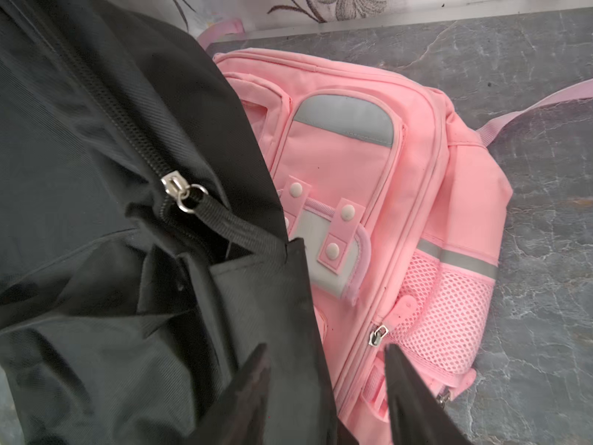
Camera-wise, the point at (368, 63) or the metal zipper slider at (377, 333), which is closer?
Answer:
the metal zipper slider at (377, 333)
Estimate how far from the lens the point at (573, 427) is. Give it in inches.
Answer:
about 6.0 in
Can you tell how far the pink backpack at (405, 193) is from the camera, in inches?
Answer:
about 7.3 in
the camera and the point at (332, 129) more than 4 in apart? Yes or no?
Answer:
yes
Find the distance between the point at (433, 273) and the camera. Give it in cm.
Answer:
about 17.5 cm
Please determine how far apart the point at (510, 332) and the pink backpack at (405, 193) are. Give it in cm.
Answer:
about 12.9 cm
